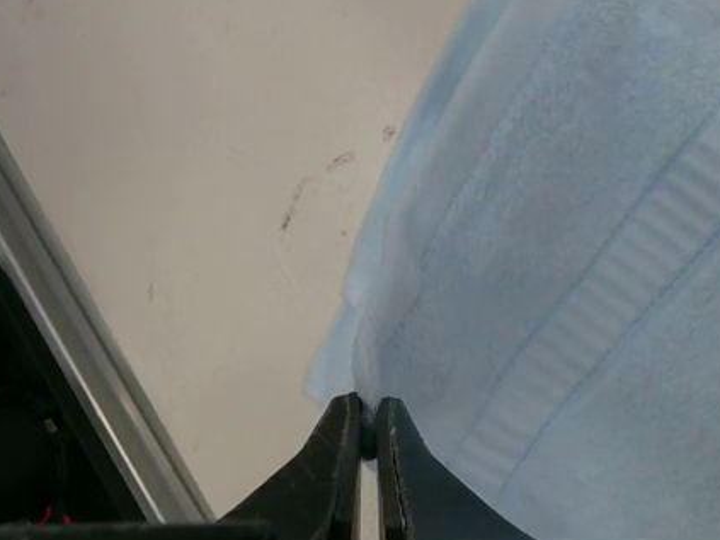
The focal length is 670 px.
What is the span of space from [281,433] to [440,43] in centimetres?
15.9

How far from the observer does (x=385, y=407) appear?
13.1 cm

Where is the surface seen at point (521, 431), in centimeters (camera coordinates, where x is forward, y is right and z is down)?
(21.4, 5.3, 5.3)

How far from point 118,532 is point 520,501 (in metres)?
0.204

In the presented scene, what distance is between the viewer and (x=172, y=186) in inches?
11.40

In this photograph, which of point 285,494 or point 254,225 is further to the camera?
point 254,225

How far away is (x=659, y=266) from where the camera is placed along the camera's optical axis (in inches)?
7.51

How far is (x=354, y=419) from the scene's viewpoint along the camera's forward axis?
0.409ft

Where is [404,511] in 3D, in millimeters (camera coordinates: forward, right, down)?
(81, 5, 30)

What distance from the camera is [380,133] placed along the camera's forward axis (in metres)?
0.238

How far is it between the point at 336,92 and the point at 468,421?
0.409 ft

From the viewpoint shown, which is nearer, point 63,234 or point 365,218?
point 365,218

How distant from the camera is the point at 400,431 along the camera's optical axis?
0.116 meters

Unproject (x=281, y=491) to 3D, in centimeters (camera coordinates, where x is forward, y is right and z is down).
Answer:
(8.9, -1.1, 3.0)

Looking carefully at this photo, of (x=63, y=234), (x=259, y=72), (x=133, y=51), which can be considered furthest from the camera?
(x=63, y=234)

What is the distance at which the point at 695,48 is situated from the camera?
0.181 meters

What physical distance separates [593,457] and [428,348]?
63mm

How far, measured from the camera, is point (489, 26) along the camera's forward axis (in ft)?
0.708

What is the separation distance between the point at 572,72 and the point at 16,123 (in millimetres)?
271

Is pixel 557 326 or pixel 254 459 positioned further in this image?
pixel 254 459

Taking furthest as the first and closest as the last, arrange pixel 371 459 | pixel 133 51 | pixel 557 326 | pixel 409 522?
1. pixel 133 51
2. pixel 557 326
3. pixel 371 459
4. pixel 409 522

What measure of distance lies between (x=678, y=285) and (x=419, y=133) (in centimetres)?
9.6

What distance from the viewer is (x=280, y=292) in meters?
0.266
